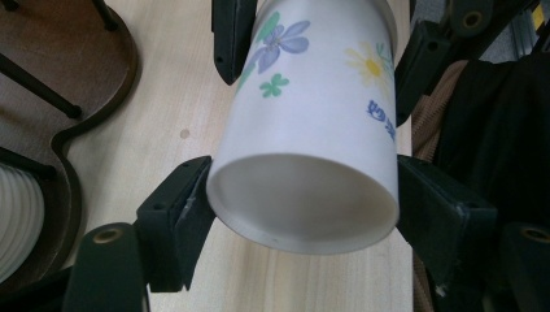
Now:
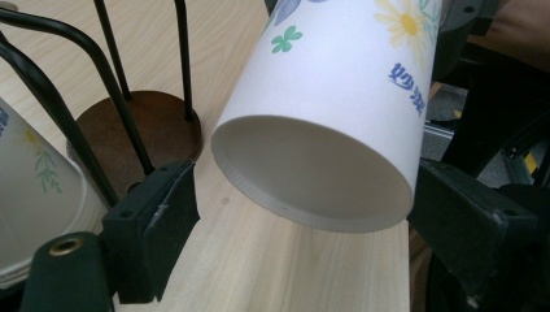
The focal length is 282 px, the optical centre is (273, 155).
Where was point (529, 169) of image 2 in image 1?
[535, 22]
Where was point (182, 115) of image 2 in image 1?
[99, 22]
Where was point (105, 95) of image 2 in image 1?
out of view
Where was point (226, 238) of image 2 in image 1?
hidden
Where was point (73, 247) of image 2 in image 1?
on the gripper
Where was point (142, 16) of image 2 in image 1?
out of view
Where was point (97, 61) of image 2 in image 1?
out of view
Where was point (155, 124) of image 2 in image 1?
[64, 42]
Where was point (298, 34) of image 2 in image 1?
moved
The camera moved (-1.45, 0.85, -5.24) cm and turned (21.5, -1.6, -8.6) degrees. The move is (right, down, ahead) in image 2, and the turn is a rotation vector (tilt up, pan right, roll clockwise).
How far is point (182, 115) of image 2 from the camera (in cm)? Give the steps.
Match in image 1: (99, 22)
Lens distortion: small
Without the rotation = (99, 22) rotated by (-21.5, 1.6, 8.6) degrees = (139, 117)
Disparity in x = 139 - 182 = -43 px
Pixels from centre = 139 - 273 = -134 px
Depth = (focal length * move right - pixels from centre * move ahead) / disparity = (282 * (-1.45) - (-134) * (-5.24)) / (-43) = (-408.9 - 702.16) / (-43) = -1111.06 / (-43) = 25.8 cm
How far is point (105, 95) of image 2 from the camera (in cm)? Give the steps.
Match in image 1: out of view, so can't triangulate
Estimated depth: about 27.8 cm
